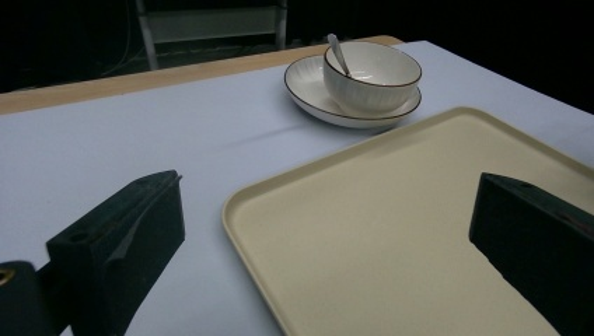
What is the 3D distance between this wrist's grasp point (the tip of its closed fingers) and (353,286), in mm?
138

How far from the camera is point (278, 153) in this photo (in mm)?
332

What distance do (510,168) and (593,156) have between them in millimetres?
132

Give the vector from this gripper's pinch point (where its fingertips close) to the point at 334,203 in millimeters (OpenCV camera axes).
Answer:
(24, 25, 166)

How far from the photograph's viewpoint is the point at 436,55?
0.590 meters

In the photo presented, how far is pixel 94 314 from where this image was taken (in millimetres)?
59

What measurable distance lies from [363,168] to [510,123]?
0.258 metres

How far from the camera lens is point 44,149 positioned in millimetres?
302

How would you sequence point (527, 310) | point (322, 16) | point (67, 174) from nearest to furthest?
point (527, 310), point (67, 174), point (322, 16)

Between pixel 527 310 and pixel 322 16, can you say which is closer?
pixel 527 310

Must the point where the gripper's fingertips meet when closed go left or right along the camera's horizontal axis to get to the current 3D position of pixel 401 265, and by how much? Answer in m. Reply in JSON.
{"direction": "right", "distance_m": 0.072}

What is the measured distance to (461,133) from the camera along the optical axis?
0.385 meters

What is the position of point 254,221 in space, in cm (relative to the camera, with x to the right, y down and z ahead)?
(-3.6, 4.5, 25.6)

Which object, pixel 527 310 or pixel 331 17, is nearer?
pixel 527 310

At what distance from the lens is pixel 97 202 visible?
260 mm

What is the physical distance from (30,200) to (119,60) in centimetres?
171.5

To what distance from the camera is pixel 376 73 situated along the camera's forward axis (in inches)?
15.74

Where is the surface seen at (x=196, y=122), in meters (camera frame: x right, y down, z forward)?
(-0.119, -0.054, 0.360)

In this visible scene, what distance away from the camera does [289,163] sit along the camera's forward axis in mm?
321

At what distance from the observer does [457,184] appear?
316 millimetres

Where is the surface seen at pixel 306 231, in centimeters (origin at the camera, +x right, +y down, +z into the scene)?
(0.7, 5.3, 25.4)

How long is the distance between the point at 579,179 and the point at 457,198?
15.7cm

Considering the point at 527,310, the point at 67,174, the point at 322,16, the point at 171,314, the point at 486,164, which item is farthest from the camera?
the point at 322,16

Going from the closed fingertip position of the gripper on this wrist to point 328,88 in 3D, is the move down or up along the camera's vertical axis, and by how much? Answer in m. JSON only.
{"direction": "up", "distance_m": 0.101}

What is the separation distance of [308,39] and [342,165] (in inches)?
84.26

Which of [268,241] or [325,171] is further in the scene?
[325,171]

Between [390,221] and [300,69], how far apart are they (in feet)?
0.872
